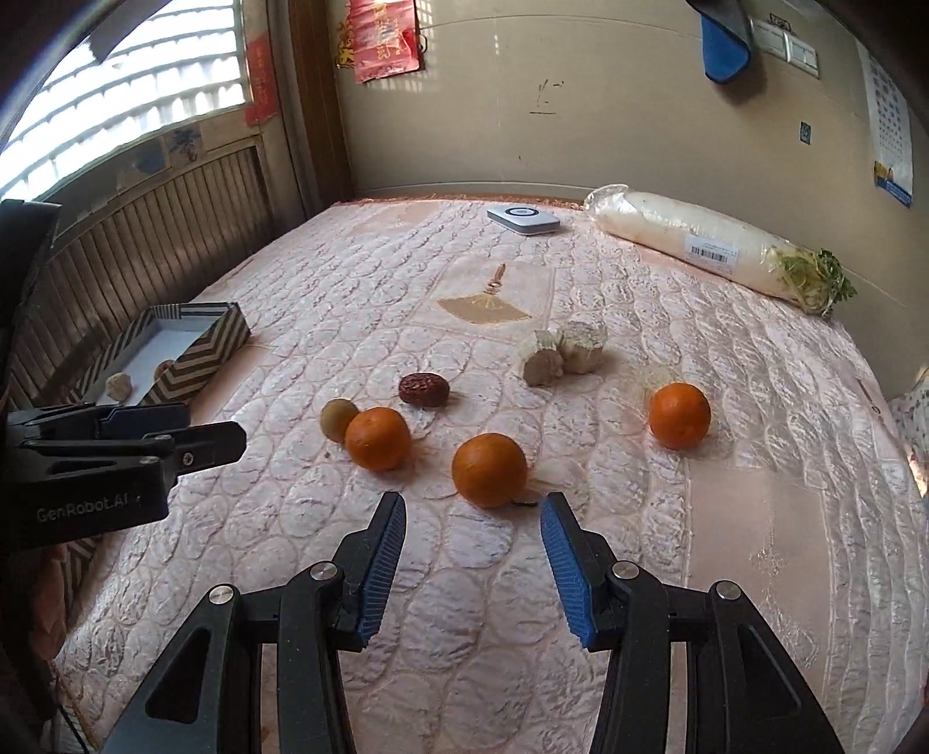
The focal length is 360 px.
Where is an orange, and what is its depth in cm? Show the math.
Location: (488, 467)
Edges: (453, 482), (525, 458)
Apparent size = sqrt((525 - 453)^2 + (482 - 458)^2) = 76 px
Physical size ≈ 3.1 cm
Distance from the camera = focal length * physical size / apparent size = 360 * 3.1 / 76 = 14.7 cm
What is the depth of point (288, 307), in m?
0.30
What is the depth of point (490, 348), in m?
0.23
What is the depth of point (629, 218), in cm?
31.9
